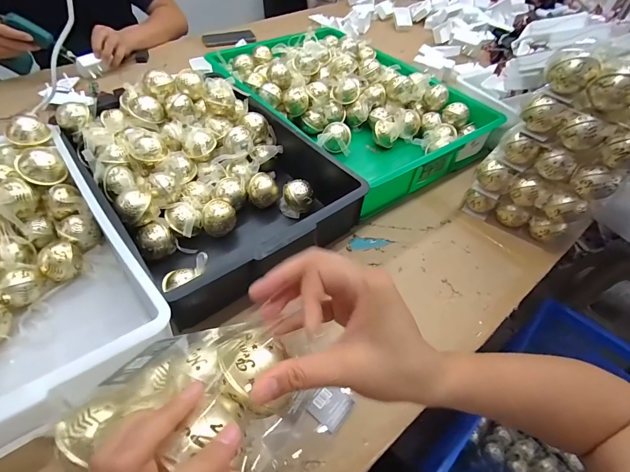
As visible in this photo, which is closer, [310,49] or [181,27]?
[310,49]

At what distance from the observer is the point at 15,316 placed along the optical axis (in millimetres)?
460

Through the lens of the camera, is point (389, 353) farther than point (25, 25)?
No

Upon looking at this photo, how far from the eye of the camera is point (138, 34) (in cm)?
107.2

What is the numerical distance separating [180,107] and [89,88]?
1.383 feet

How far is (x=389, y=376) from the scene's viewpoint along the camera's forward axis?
21.9 centimetres

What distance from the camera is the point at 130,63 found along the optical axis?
3.316 ft

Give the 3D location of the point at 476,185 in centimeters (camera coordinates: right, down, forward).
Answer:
(28.2, -8.8, 61.9)

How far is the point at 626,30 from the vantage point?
606mm

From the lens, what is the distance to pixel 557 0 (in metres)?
1.416

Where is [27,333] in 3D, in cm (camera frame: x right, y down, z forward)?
(-36.6, 12.5, 45.2)

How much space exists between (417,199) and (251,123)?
1.119 feet

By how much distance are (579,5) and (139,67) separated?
5.416ft

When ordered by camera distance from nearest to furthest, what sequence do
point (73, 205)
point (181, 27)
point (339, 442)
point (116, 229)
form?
point (339, 442) → point (116, 229) → point (73, 205) → point (181, 27)

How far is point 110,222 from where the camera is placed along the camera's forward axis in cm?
47.0

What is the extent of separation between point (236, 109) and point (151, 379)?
555 millimetres

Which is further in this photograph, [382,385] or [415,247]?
[415,247]

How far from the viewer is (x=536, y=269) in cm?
57.6

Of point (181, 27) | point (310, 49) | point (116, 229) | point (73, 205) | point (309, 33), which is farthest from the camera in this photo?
point (181, 27)

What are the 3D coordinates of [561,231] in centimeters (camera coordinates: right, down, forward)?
(40.3, -0.8, 58.2)

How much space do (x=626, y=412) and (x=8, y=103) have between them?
1280mm

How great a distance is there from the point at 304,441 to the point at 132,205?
387 mm

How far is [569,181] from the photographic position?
0.530 metres
